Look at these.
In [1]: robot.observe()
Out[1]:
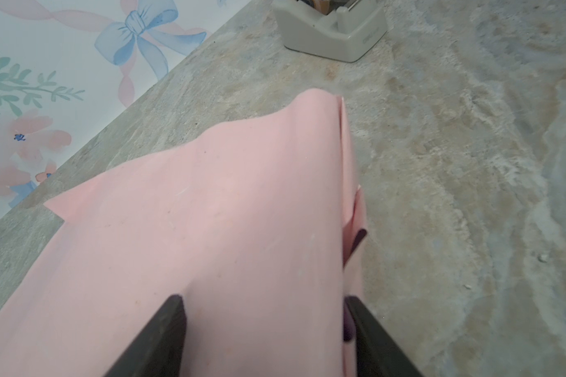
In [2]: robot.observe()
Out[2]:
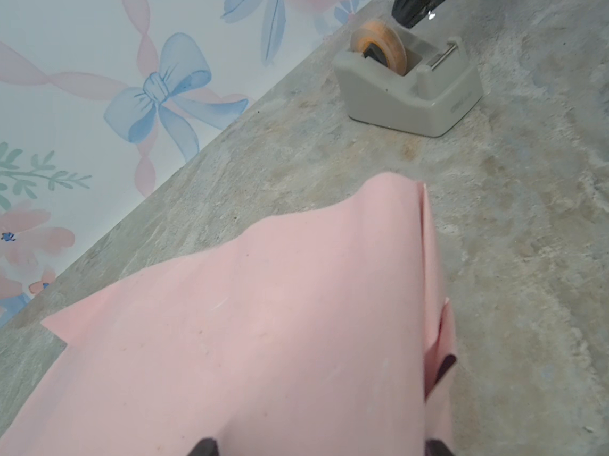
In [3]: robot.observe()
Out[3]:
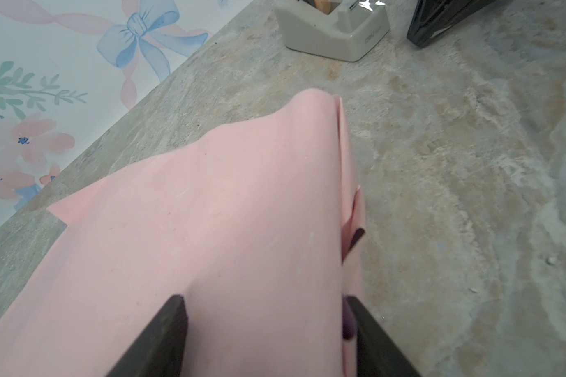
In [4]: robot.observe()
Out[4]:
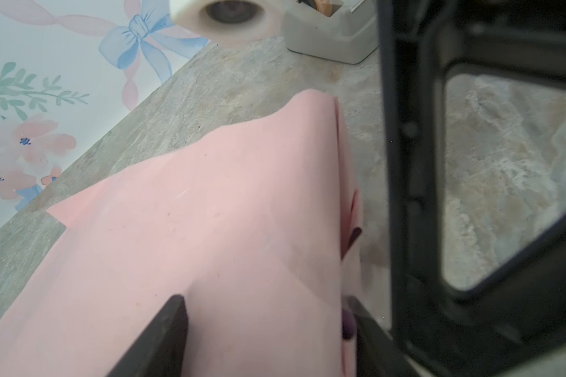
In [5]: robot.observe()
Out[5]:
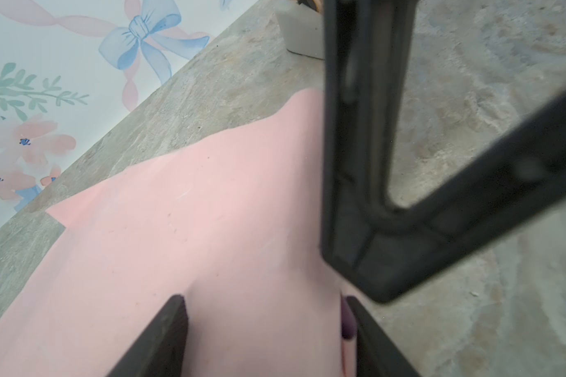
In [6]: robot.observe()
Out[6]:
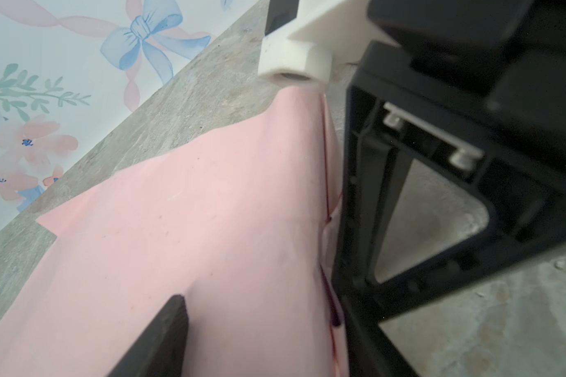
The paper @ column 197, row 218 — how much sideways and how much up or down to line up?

30 millimetres to the left, 10 millimetres up.

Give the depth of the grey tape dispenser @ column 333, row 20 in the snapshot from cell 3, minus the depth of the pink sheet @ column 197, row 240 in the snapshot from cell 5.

149 millimetres.

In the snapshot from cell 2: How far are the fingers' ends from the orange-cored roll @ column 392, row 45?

Approximately 262 millimetres.

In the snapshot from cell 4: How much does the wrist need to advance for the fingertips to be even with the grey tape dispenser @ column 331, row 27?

Approximately 213 millimetres.

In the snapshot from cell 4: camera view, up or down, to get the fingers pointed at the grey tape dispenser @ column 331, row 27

Up.

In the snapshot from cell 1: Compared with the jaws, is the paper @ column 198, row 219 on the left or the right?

Left.

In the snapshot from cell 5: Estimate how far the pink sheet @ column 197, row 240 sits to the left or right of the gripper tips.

27 millimetres to the left.

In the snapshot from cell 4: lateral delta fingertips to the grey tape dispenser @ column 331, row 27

59 millimetres to the right.

